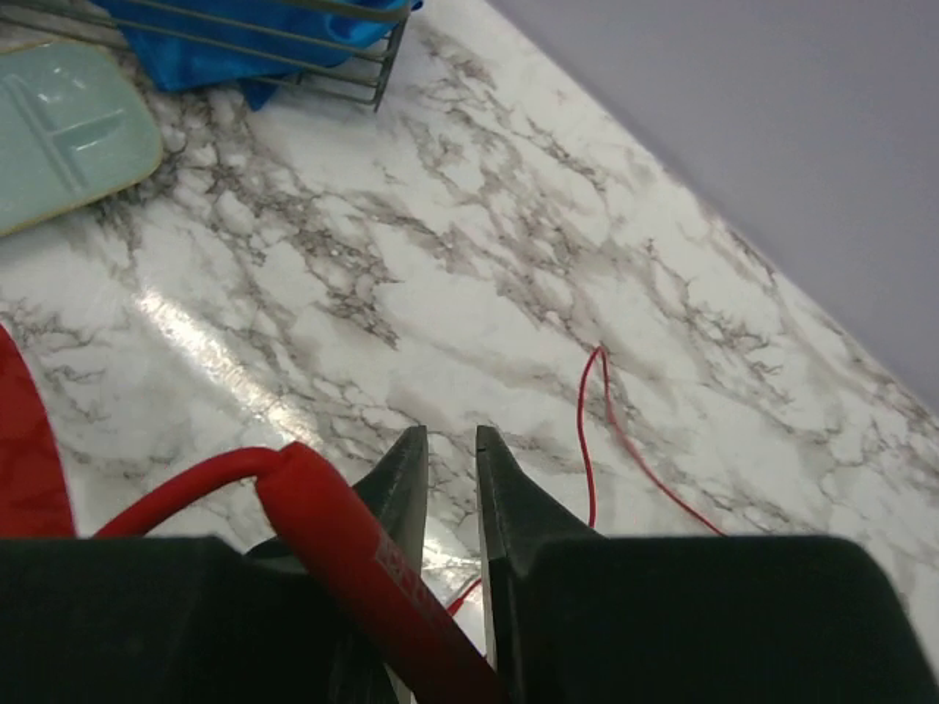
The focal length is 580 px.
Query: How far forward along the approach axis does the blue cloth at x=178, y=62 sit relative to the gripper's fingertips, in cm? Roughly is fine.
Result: 37 cm
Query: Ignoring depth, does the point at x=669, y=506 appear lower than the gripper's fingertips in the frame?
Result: Yes
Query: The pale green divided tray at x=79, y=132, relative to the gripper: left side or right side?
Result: Left
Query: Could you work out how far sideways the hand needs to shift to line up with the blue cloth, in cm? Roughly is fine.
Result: Left: 22 cm
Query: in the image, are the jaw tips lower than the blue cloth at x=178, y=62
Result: Yes
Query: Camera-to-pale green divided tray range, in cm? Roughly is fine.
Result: 43 cm
